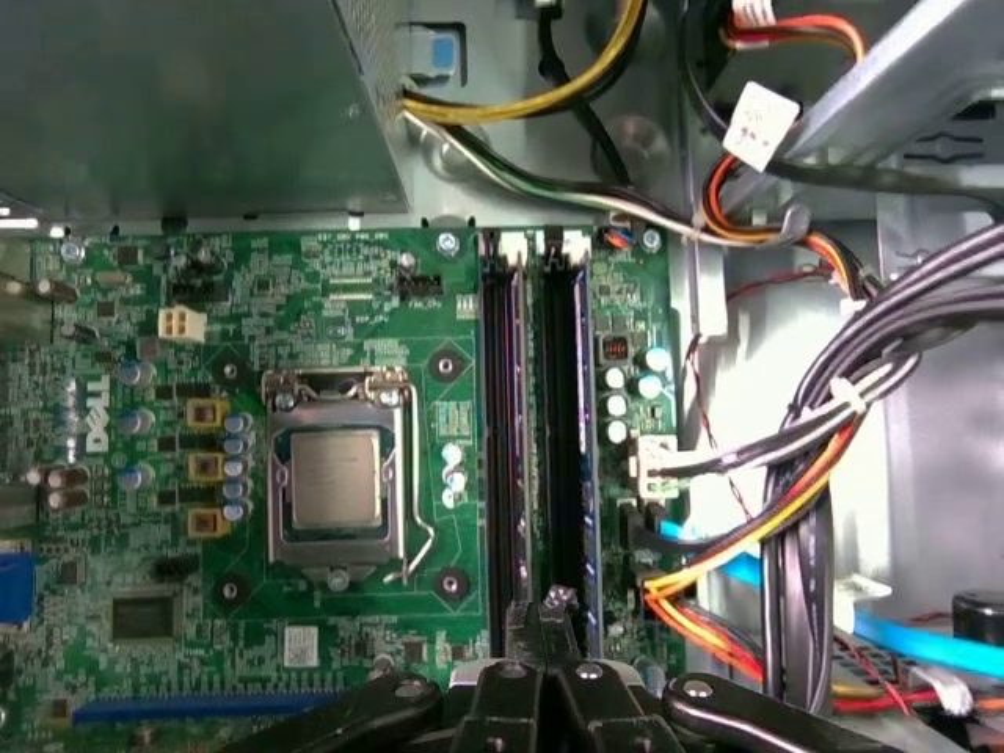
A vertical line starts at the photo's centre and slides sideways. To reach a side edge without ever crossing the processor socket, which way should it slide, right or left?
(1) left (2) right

2

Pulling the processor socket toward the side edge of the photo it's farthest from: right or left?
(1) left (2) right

2

